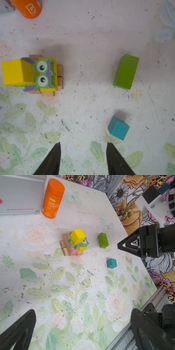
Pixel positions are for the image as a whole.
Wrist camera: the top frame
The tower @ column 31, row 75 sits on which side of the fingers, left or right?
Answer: Left
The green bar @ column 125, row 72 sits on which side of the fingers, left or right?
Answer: Right
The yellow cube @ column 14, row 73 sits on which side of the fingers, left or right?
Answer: Left
